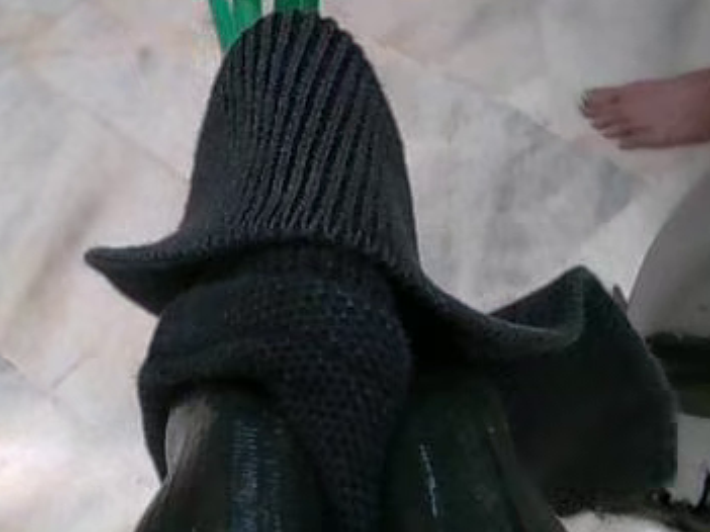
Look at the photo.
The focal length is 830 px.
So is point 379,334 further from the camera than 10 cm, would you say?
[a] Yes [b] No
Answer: b
